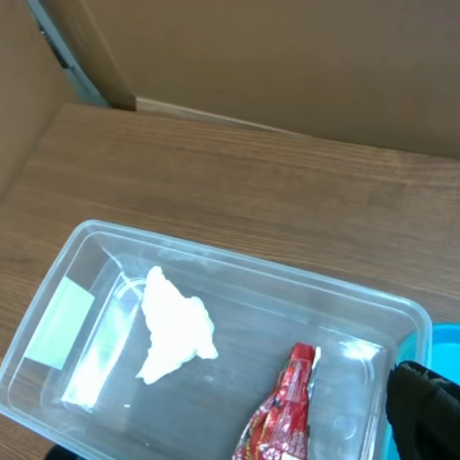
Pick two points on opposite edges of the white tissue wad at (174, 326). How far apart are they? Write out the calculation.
Physical span ~ 6.4 cm
Opposite edges: (147, 324), (213, 329)
Apparent span = sqrt((213 - 147)**2 + (329 - 324)**2) = 66 px
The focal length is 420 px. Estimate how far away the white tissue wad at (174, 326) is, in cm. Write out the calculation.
Distance from the camera = focal length * physical span / apparent span = 420 * 6.4 / 66 = 40.7 cm
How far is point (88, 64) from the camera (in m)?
0.652
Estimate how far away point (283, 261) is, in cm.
45.6
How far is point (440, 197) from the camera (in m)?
0.445
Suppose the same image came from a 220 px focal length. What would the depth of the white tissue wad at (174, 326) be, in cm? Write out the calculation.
Distance from the camera = focal length * physical span / apparent span = 220 * 6.4 / 66 = 21.3 cm
